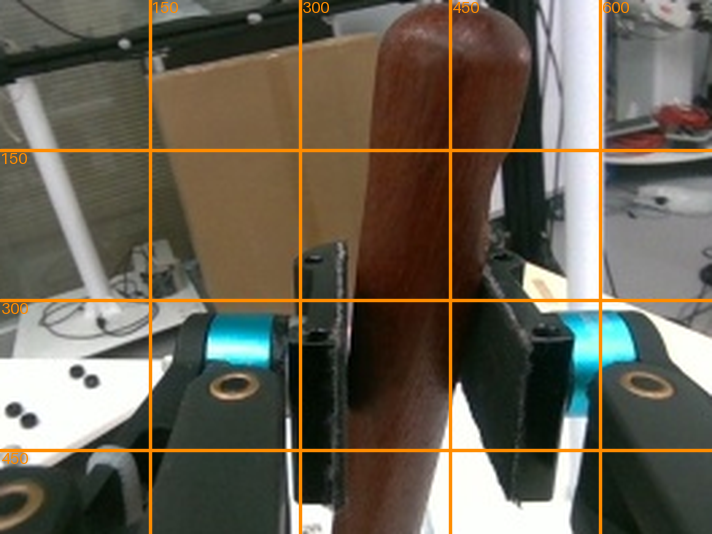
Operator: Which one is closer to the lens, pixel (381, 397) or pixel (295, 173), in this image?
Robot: pixel (381, 397)
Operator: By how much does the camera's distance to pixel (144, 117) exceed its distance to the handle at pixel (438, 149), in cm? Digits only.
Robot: 233.6
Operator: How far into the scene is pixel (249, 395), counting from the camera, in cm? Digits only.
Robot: 6.7
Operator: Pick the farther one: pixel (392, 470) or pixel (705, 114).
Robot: pixel (705, 114)
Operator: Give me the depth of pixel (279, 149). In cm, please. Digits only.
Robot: 198.8
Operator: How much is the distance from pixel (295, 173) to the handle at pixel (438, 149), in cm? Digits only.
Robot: 199.1
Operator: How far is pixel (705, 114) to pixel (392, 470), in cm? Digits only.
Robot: 316.0
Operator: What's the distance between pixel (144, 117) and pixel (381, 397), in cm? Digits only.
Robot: 256.6
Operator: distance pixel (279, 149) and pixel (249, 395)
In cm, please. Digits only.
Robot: 198.0
